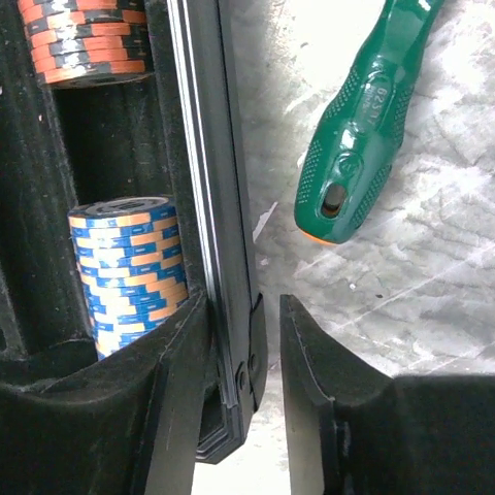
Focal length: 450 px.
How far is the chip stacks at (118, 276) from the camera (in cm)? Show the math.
True size ≈ 3.4 cm
Endpoints: (82, 283), (184, 264)
Apparent size = √((184 − 82)² + (283 − 264)²) = 104 px
Distance from the camera = focal length × true size ÷ apparent size = 450 × 3.4 ÷ 104 = 14.7 cm
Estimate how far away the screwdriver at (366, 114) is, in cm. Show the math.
True size ≈ 2.3 cm
Endpoints: (331, 100), (403, 129)
Apparent size = √((403 − 331)² + (129 − 100)²) = 78 px
Distance from the camera = focal length × true size ÷ apparent size = 450 × 2.3 ÷ 78 = 13.3 cm
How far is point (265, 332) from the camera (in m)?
0.18
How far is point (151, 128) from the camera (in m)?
0.17
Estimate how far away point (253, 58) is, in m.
0.16
